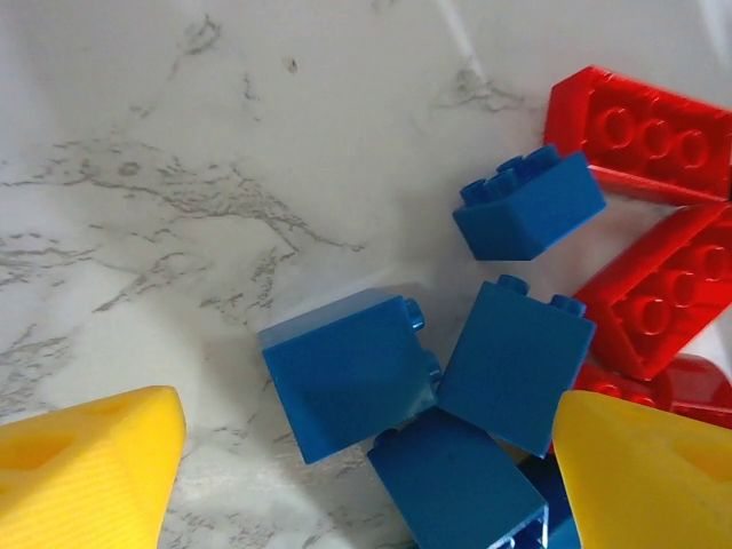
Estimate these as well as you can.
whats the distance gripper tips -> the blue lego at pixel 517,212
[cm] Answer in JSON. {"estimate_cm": 6.9}
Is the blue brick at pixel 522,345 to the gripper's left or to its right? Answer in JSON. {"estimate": "right"}
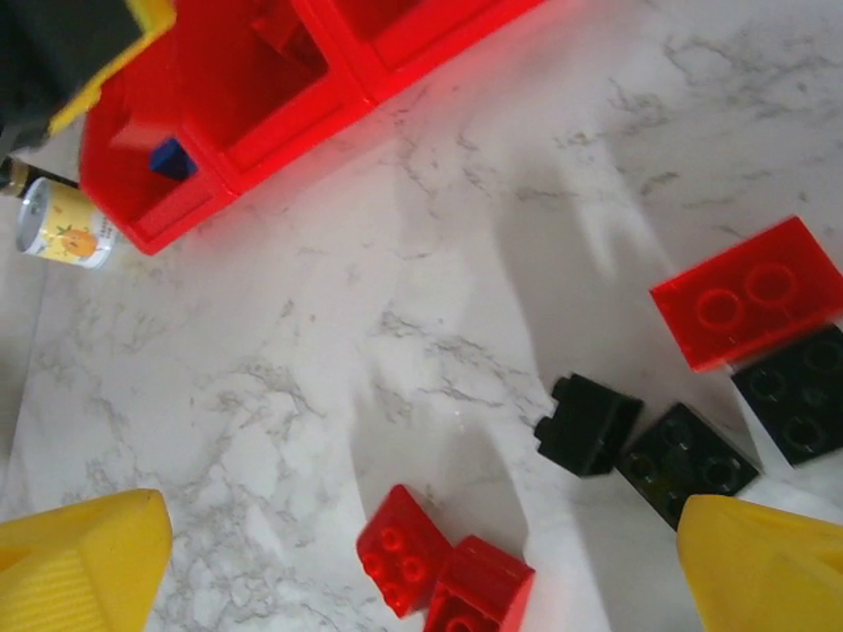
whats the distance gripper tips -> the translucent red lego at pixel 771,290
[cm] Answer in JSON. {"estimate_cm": 13.5}
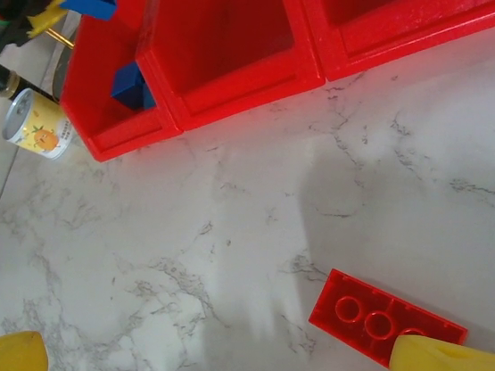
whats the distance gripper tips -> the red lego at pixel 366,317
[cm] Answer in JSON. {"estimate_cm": 11.1}
